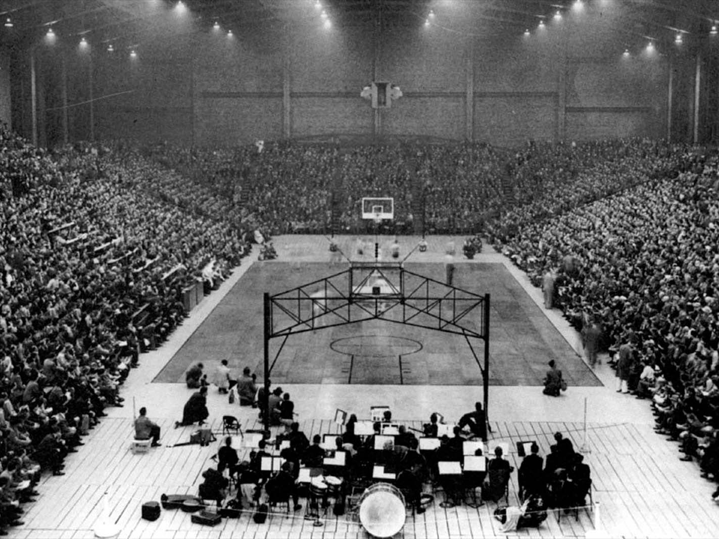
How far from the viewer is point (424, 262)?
173ft

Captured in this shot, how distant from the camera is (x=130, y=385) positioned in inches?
1124

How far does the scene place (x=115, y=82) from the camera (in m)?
75.4

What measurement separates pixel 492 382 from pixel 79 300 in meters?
12.9

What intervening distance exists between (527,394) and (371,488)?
10848 mm

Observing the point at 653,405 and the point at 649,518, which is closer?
the point at 649,518

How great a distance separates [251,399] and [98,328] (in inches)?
221

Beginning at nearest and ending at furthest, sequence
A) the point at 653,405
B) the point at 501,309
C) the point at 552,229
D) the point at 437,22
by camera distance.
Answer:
the point at 653,405 → the point at 501,309 → the point at 552,229 → the point at 437,22

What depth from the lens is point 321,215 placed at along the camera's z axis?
2578 inches

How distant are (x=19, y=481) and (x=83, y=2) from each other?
141 feet

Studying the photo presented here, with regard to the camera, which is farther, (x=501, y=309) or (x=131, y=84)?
(x=131, y=84)

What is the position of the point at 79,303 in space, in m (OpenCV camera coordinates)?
(-8.59, 1.05, 30.71)

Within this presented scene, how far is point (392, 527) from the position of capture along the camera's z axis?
17.7 m

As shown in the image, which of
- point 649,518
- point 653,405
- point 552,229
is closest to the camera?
point 649,518

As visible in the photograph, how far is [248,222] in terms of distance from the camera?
61650 millimetres

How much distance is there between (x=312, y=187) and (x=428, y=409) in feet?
145

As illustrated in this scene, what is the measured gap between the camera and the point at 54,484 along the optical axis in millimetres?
20575

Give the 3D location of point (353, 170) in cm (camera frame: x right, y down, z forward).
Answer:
(-39, -695, 7082)

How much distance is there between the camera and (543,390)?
27.9m

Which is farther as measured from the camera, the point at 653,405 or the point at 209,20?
the point at 209,20

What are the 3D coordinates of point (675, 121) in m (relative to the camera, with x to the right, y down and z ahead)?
(22.28, -10.44, 71.24)

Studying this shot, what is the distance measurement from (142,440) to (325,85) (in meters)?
57.7

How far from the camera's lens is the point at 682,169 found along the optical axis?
54.1 metres
